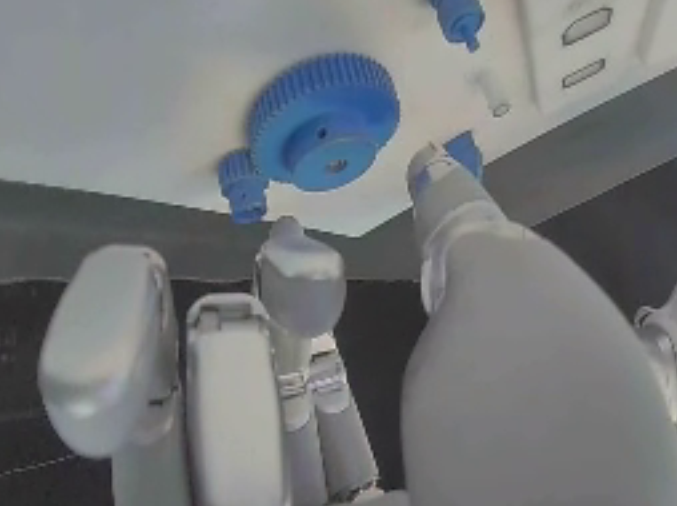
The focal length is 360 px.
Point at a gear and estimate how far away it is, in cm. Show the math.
Position in the image: (323, 126)
Opposite edges: (323, 54), (323, 190)
Span in pixels = 190 - 54 = 136 px
Physical span ≈ 4.6 cm
Depth = focal length · physical span / span in pixels = 360 · 4.6 / 136 = 12.2 cm
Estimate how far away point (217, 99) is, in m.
0.11
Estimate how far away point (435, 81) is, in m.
0.14
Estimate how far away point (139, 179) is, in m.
0.12
